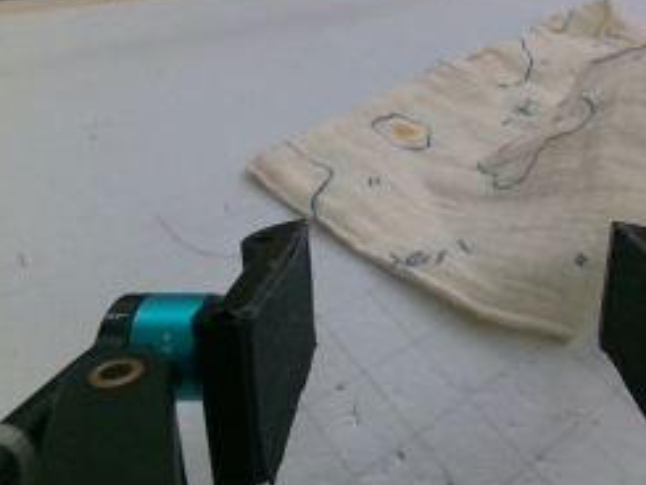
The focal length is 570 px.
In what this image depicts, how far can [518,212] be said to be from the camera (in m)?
0.206

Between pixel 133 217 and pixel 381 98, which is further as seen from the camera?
pixel 381 98

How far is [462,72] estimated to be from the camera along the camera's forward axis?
31.0 cm

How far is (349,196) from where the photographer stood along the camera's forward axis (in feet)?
0.738

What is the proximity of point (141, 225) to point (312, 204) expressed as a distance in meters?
0.060

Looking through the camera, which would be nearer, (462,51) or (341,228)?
(341,228)

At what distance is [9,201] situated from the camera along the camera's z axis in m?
0.216

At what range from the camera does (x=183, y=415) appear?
14.8cm

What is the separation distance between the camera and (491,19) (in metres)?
0.369

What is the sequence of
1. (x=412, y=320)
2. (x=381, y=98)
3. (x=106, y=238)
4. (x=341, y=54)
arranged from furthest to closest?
(x=341, y=54)
(x=381, y=98)
(x=106, y=238)
(x=412, y=320)

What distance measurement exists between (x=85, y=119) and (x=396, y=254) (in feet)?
0.486

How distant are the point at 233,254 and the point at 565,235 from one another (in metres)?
0.111

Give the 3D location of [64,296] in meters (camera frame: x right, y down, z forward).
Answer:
(-0.077, 0.016, 0.185)

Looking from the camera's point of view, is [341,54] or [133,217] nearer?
[133,217]

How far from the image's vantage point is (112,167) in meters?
0.233

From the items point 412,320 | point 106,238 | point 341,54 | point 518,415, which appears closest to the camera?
point 518,415

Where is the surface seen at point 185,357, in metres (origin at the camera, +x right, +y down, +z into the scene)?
(-0.018, 0.015, 0.078)

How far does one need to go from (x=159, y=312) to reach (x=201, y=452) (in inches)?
2.75

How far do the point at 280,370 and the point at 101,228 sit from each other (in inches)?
5.68

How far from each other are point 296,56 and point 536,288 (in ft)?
0.634

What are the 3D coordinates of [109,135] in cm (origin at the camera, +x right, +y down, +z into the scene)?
(-8.6, -4.4, 24.9)

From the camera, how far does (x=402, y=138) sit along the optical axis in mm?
258

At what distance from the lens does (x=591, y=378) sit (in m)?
0.164
